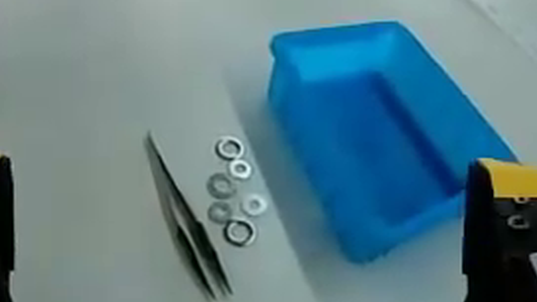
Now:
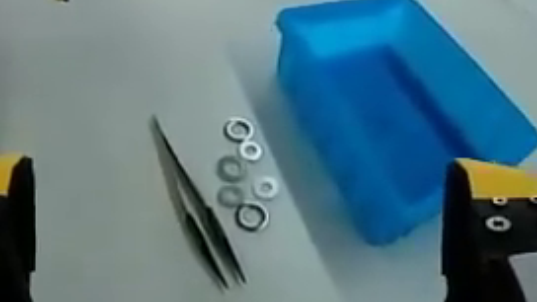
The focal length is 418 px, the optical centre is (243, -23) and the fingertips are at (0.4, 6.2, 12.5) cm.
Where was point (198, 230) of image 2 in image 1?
[188, 243]
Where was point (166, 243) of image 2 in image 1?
[157, 255]
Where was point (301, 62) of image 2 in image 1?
[292, 85]
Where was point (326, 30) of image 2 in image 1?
[318, 55]
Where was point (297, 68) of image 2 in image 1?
[288, 91]
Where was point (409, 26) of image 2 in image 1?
[399, 53]
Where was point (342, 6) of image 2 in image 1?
[335, 32]
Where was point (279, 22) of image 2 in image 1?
[273, 46]
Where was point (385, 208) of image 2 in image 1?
[369, 228]
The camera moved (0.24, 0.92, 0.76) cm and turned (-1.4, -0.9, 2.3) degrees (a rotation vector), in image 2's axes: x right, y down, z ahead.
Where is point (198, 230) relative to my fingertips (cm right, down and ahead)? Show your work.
Same point in image 1: (188, 243)
Lens distortion: too large to triangulate
Depth ≈ 19.6 cm
Right of the camera ≈ -2.4 cm
Down from the camera ≈ 13.7 cm
From the fingertips = (right, down, depth) - fingertips = (-2.4, 13.7, 19.6) - (0.4, 6.2, 12.5) = (-2.8, 7.5, 7.1) cm
Would the fingertips close on that exact spot? no
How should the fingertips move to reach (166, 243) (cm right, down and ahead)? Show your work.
Same point in image 1: (157, 255)
Lens distortion: too large to triangulate
Depth ≈ 18.6 cm
Right of the camera ≈ -4.0 cm
Down from the camera ≈ 14.1 cm
From the fingertips = (right, down, depth) - fingertips = (-4.0, 14.1, 18.6) - (0.4, 6.2, 12.5) = (-4.4, 7.9, 6.1) cm
Would the fingertips close on that exact spot? no
